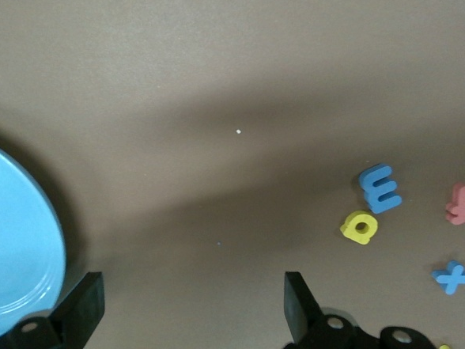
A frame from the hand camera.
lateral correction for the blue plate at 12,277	Left
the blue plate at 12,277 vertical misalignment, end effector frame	4.0 cm down
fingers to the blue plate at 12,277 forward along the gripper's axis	8.4 cm
